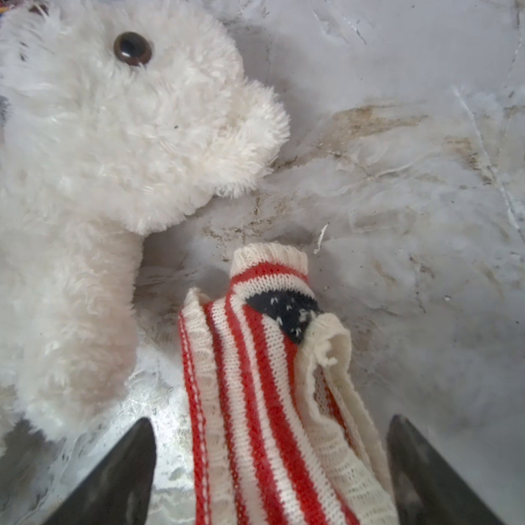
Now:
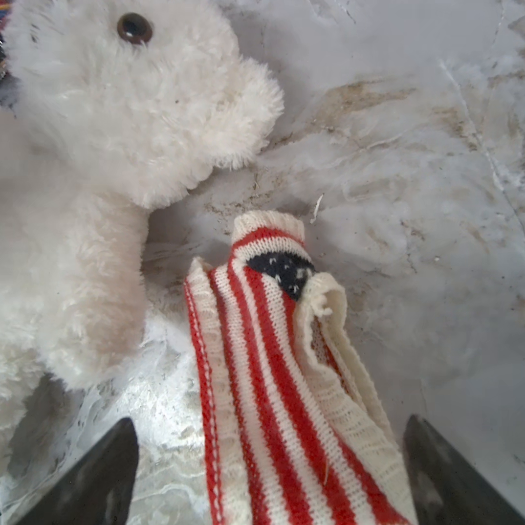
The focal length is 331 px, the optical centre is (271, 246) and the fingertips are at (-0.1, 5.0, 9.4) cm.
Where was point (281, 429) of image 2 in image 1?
[279, 489]
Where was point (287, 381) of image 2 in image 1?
[287, 436]
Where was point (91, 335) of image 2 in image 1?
[75, 384]
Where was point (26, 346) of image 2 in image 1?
[6, 383]
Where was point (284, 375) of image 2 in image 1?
[283, 430]
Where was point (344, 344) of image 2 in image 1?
[347, 389]
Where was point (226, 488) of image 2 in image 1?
out of view
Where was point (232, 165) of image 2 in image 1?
[233, 194]
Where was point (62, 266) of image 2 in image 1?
[47, 301]
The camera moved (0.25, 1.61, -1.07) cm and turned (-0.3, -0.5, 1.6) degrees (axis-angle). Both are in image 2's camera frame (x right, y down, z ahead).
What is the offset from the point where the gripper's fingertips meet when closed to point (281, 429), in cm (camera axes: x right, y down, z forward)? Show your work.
Match in image 1: (279, 489)
Lens distortion: small
Corrected for the turn = (279, 489) rotated by (0.3, 0.5, -1.6) degrees = (289, 486)
Disparity in y = 486 − 429 = 57 px
Pixels from centre = 486 − 246 = 240 px
Depth = (focal length × move down − pixels from centre × move ahead) ÷ disparity = (331 × 1.61 − 240 × (-1.07)) ÷ 57 = (532.91 − (-256.8)) ÷ 57 = 789.71 ÷ 57 = 13.9 cm
Right of the camera ≈ 0.4 cm
Down from the camera ≈ 7.2 cm
From the fingertips = (right, down, depth) − fingertips = (0.4, 7.2, 13.9) − (-0.1, 5.0, 9.4) = (0.5, 2.2, 4.5) cm
Between the fingers? no
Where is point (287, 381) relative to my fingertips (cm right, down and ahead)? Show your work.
Match in image 1: (287, 436)
Lens distortion: small
Corrected for the turn = (287, 436) rotated by (0.3, 0.5, -1.6) degrees = (295, 433)
Disparity in y = 433 − 381 = 52 px
Pixels from centre = 433 − 246 = 187 px
Depth = (focal length × move down − pixels from centre × move ahead) ÷ disparity = (331 × 1.61 − 187 × (-1.07)) ÷ 52 = (532.91 − (-200.09)) ÷ 52 = 733 ÷ 52 = 14.1 cm
Right of the camera ≈ 0.7 cm
Down from the camera ≈ 5.4 cm
From the fingertips = (right, down, depth) − fingertips = (0.7, 5.4, 14.1) − (-0.1, 5.0, 9.4) = (0.8, 0.4, 4.7) cm
Between the fingers? no
